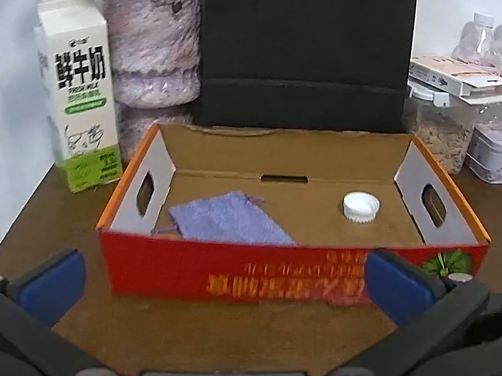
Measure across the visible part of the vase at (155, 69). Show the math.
Real span ≈ 10.4 cm
Edges: (111, 72), (198, 67)
Span in the image = sqrt((198 - 111)^2 + (72 - 67)^2) = 87 px
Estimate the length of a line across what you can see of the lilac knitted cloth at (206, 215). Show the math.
Real span ≈ 10.8 cm
Edges: (169, 214), (271, 218)
Span in the image = sqrt((271 - 169)^2 + (218 - 214)^2) = 102 px
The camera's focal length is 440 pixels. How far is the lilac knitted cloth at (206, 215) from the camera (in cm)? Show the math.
Distance = focal length * real span / span in the image = 440 * 10.8 / 102 = 46.6 cm
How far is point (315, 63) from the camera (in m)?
0.512
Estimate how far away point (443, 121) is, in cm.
53.7
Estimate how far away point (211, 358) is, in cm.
30.5
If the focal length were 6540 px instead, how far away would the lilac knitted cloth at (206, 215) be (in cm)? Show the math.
Distance = focal length * real span / span in the image = 6540 * 10.8 / 102 = 692.5 cm
